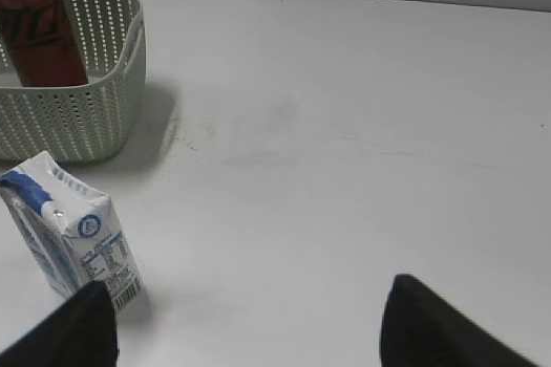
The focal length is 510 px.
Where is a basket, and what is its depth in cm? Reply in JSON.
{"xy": [45, 123], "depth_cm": 38.7}
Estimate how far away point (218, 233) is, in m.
0.398
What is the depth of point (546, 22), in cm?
57.5
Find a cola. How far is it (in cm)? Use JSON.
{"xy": [39, 39], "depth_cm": 40.2}
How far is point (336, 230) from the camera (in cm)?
39.7
